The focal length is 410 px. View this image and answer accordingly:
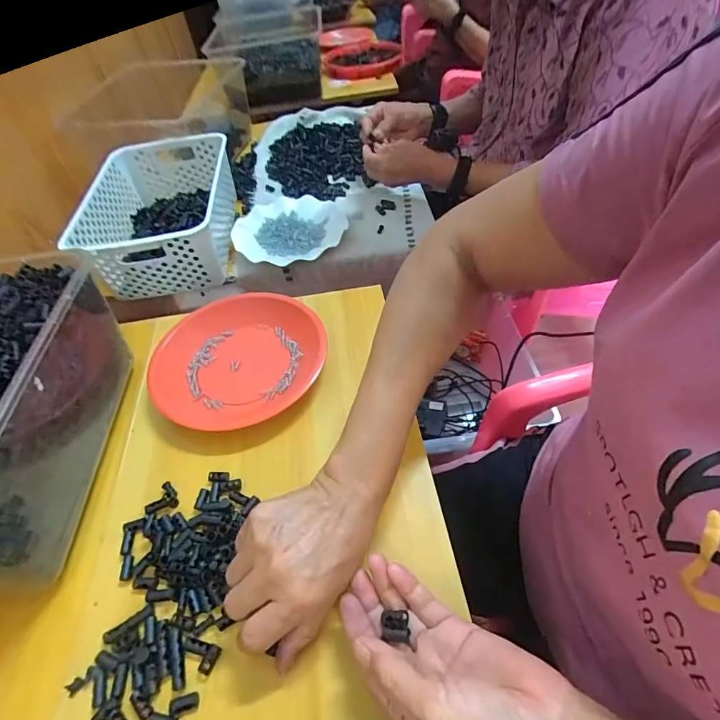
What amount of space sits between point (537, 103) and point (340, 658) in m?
0.70

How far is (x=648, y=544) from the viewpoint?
0.708 ft

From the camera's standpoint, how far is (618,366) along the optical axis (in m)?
0.23

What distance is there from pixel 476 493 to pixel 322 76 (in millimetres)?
1256

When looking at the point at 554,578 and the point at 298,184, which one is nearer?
the point at 554,578

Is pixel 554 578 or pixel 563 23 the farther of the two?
pixel 563 23

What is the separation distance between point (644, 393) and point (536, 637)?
305 millimetres

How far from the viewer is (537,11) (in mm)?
536

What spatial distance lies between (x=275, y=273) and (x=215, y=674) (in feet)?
1.65

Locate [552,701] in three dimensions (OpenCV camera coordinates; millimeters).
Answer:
(101, 179, 215)

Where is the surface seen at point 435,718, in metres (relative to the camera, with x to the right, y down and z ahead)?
(0.039, 0.184, 0.209)

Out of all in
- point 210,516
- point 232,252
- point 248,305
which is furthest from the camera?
point 232,252

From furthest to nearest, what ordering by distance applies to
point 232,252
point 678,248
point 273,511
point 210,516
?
point 232,252 → point 210,516 → point 273,511 → point 678,248

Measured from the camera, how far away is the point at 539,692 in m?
0.22

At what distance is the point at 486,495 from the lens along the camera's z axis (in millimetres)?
461

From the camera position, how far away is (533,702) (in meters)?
0.21

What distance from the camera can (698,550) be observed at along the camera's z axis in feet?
0.58

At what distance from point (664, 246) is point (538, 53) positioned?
0.50m

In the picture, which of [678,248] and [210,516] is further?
[210,516]

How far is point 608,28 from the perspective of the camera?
473 millimetres

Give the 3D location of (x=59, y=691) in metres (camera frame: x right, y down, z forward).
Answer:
(-0.216, 0.238, 0.293)

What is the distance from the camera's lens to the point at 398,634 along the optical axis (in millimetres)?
278

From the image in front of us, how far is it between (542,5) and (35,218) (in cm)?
90.3
